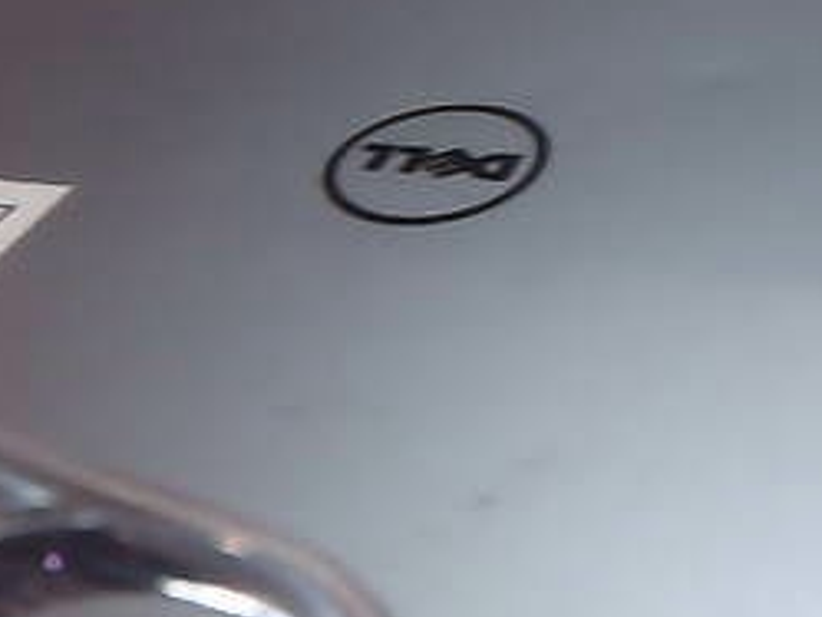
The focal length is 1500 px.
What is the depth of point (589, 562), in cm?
18.3
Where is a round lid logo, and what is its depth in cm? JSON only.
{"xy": [444, 163], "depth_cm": 26.1}
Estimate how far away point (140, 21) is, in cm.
32.3
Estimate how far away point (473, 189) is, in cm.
25.3
